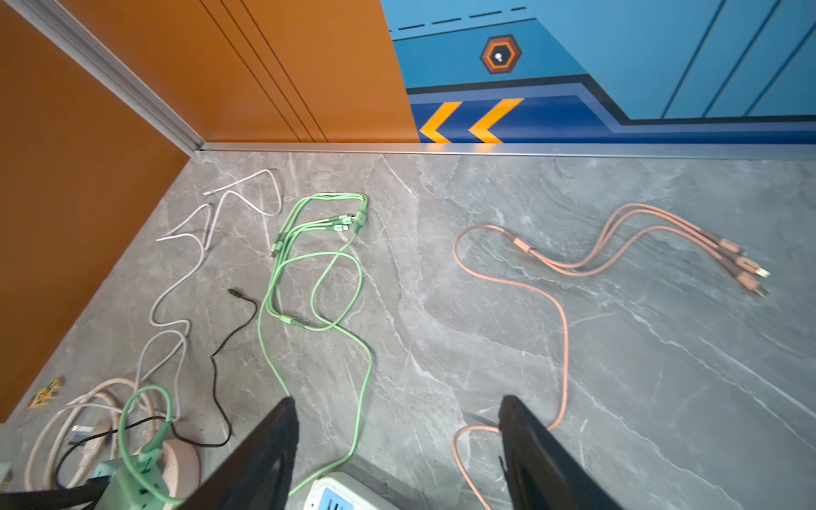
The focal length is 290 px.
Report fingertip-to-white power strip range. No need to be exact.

About 24 cm

